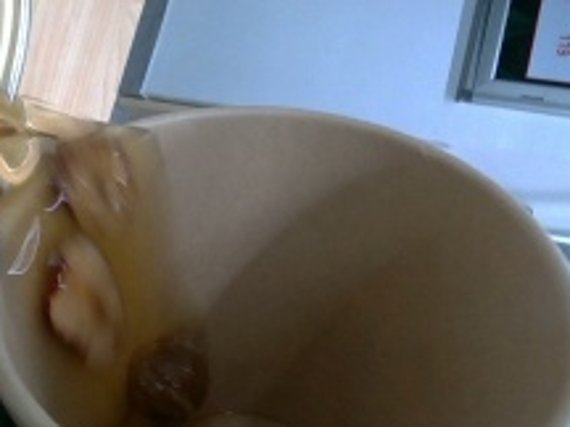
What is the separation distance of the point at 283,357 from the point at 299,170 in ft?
0.177

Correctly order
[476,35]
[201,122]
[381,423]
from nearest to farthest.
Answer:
[201,122] → [381,423] → [476,35]

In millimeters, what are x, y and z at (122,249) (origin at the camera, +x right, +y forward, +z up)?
(-28, 96, -6)

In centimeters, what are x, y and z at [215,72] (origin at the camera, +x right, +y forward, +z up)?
(-19.4, 155.6, 38.2)

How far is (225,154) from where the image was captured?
0.340 feet

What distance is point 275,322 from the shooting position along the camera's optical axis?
0.135m

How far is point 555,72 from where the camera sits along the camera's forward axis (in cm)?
139.2

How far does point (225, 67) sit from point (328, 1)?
1.027ft

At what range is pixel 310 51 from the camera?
1.524 meters

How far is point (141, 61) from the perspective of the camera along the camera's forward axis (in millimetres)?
1595

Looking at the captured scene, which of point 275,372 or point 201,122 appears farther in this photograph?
point 275,372

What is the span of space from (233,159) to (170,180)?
1.3 cm

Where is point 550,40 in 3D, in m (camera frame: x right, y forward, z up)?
(0.593, 1.407, 0.391)

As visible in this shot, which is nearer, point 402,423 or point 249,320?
point 402,423

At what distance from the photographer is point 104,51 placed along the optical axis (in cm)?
42.6

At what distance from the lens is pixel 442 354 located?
97 mm

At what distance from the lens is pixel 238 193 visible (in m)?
0.111

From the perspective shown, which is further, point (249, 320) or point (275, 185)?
point (249, 320)

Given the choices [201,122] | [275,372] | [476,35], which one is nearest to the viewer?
[201,122]

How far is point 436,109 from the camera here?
1444 millimetres

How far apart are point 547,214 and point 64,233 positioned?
1.897m

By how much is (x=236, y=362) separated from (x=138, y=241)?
0.182 ft

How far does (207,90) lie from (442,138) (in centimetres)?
61.2
